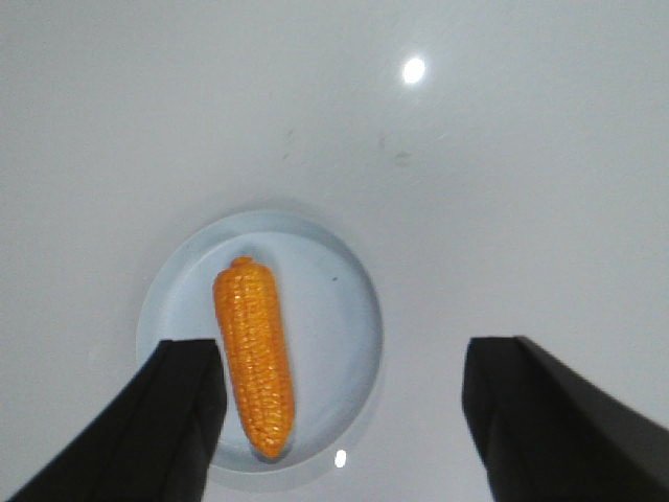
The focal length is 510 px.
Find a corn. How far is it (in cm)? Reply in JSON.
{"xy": [245, 288], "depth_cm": 35.0}
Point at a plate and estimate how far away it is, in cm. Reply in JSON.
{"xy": [330, 314], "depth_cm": 38.0}
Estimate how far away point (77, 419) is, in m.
0.39
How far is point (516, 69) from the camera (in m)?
0.39
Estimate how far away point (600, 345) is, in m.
0.35
